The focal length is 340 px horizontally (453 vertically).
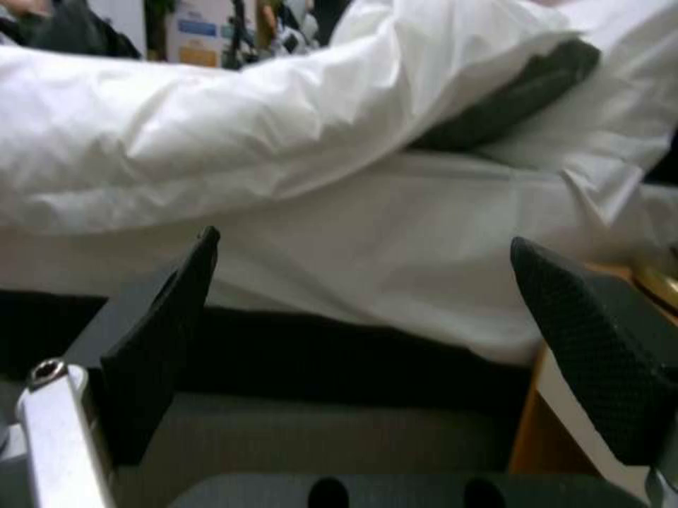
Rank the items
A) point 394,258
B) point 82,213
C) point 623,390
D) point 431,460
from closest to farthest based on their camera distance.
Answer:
point 623,390, point 82,213, point 394,258, point 431,460

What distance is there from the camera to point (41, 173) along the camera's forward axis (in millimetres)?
374

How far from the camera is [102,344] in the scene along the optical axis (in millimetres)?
75

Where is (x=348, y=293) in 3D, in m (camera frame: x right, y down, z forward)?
(0.012, 0.042, 0.500)

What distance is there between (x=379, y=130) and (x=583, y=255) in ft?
1.097

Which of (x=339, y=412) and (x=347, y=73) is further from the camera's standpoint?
(x=339, y=412)

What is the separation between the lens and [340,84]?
0.430 metres

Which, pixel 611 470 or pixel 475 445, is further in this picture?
pixel 475 445

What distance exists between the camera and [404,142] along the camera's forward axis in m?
0.447

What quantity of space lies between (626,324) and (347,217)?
405 mm

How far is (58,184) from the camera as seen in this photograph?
0.379 meters

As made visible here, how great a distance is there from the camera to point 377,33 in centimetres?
46.5

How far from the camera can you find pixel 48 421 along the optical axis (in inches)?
2.40

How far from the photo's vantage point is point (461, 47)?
0.454 m

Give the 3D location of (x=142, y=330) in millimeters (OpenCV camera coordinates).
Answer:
(-46, 13, 80)

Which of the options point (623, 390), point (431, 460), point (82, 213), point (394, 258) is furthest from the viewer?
point (431, 460)

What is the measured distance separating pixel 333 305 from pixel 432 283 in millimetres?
148

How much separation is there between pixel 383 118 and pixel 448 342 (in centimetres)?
27.3

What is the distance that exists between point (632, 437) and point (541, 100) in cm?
57.0

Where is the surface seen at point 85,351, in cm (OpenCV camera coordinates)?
(-5.5, 1.6, 7.4)

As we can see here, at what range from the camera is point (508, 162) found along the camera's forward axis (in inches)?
21.66

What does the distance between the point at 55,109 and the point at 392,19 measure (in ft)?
1.375

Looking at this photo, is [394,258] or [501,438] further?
[501,438]
